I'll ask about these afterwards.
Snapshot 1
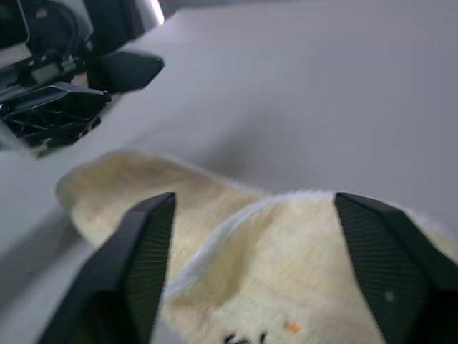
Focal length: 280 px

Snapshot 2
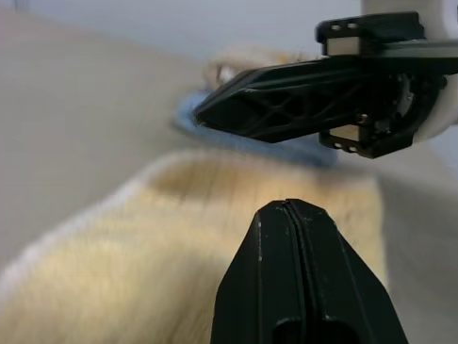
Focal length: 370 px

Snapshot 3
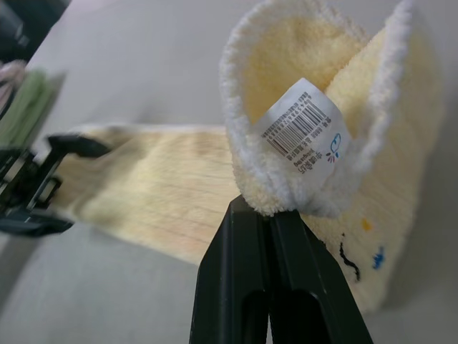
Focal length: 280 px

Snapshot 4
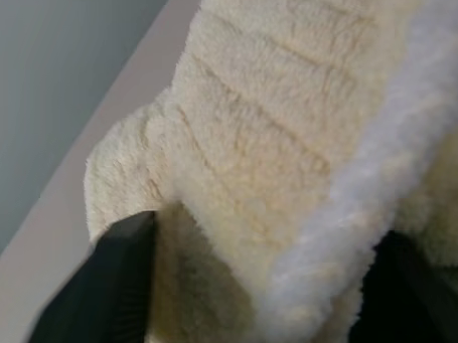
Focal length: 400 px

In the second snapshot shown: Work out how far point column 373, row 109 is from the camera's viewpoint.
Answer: approx. 166 mm
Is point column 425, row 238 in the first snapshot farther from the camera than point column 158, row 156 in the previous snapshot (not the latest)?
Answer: no
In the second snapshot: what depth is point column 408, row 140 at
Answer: approx. 169 mm
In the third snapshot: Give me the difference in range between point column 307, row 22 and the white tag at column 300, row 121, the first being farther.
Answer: approx. 29 mm
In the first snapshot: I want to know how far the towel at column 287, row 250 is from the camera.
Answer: approx. 175 mm
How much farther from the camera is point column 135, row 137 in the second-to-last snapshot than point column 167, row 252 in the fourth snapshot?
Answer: 193 mm
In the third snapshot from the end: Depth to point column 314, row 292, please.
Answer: approx. 61 mm
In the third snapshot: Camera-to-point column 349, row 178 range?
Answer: approx. 81 mm
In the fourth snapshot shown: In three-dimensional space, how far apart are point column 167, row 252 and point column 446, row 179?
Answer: approx. 59 mm
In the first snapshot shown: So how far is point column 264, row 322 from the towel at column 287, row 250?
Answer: approx. 43 mm
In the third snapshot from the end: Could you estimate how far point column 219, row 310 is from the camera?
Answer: approx. 66 mm
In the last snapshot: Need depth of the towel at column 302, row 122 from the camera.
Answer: approx. 73 mm
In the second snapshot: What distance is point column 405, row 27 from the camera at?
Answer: approx. 157 mm
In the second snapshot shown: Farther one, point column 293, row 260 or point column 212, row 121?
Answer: point column 212, row 121
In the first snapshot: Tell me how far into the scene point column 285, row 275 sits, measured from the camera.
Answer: approx. 166 mm
